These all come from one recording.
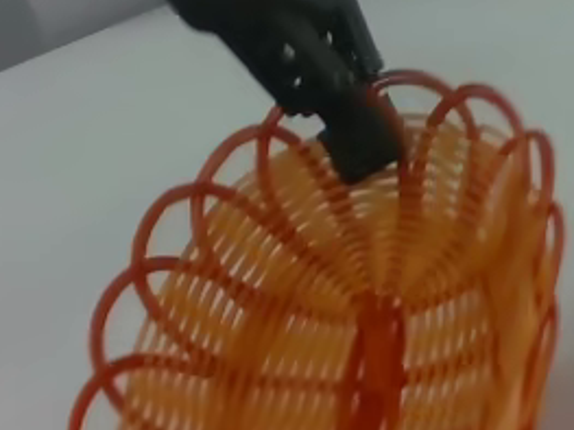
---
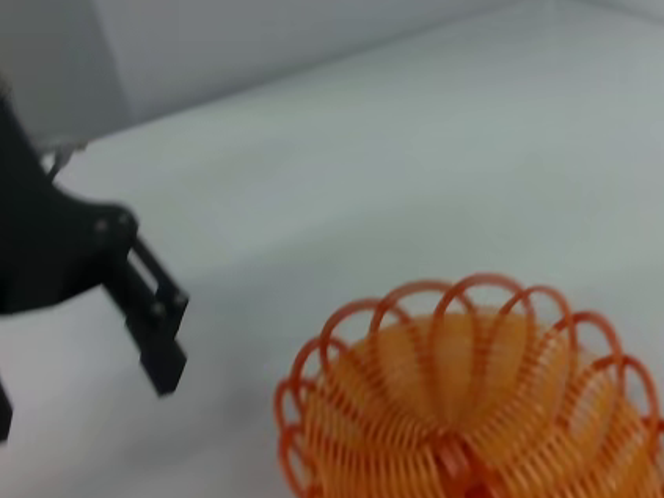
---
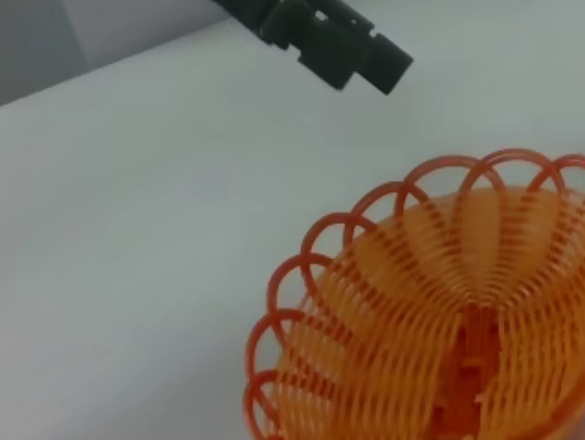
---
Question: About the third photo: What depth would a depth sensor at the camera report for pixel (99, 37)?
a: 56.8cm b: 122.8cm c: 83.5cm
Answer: c

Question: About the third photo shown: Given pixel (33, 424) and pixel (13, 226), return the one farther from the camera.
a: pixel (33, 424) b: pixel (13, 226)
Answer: b

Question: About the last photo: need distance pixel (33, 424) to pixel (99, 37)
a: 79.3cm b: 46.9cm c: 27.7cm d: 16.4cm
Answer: b

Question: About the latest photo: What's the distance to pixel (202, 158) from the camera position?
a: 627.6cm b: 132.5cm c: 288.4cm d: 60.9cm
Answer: d

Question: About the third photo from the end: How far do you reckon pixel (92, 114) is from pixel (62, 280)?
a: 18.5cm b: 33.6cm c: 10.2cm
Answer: a

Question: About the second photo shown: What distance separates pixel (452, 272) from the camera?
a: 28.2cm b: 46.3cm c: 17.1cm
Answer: b

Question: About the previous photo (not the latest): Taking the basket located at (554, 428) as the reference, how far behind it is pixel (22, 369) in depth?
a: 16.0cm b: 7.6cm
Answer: a

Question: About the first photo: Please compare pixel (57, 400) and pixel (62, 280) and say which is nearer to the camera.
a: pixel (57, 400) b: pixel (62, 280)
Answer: a

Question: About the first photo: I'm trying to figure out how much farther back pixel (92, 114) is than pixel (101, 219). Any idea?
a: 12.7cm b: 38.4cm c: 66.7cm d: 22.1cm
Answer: a

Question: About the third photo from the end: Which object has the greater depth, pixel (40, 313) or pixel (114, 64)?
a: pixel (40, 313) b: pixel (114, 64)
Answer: b

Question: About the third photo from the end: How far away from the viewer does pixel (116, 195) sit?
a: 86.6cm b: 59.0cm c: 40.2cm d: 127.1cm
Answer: b

